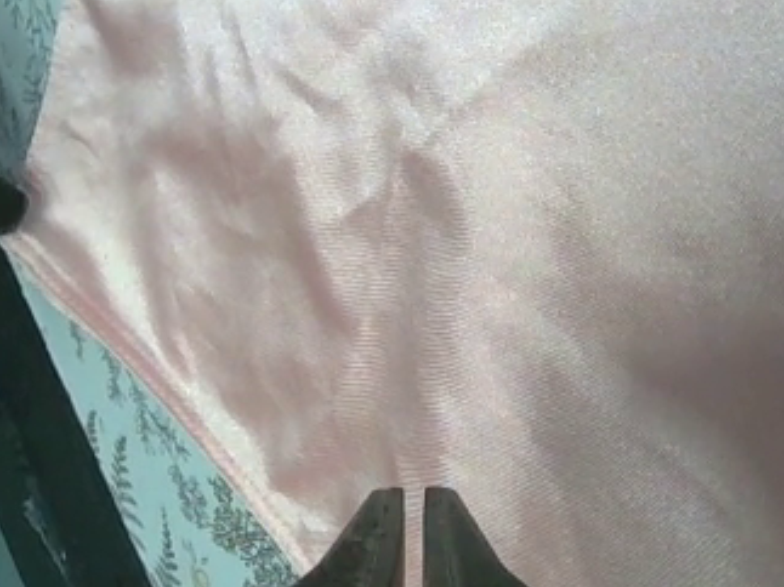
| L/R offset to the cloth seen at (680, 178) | 4 cm right |
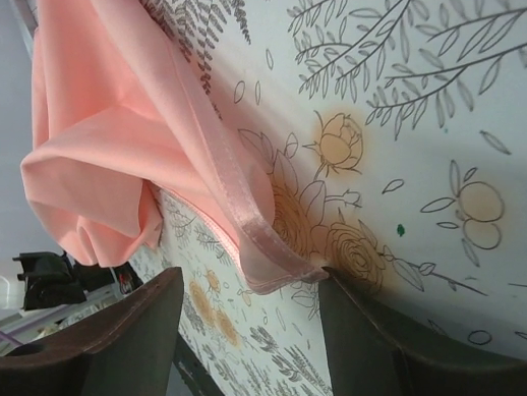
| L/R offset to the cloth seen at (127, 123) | 7 cm left |
